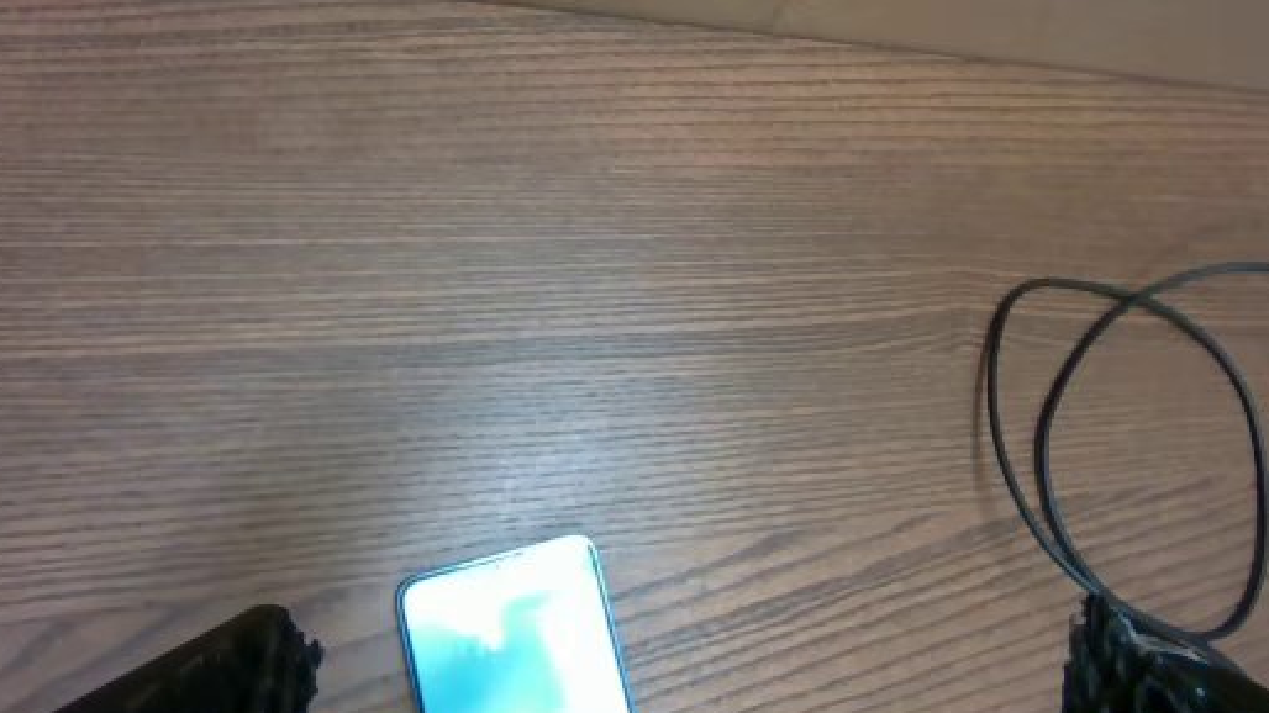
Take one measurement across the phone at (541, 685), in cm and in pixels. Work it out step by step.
Physical size ≈ 7.5 cm
Edges: (420, 712), (623, 668)
Size in the image = √((623 − 420)² + (712 − 668)²) = 208 px
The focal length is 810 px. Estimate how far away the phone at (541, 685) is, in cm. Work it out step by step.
Depth = focal length × physical size / size in the image = 810 × 7.5 / 208 = 29.2 cm
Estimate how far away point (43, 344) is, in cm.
28.3
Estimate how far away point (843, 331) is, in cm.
39.3
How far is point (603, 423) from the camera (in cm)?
34.2
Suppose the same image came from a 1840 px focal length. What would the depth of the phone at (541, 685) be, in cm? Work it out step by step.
Depth = focal length × physical size / size in the image = 1840 × 7.5 / 208 = 66.3 cm
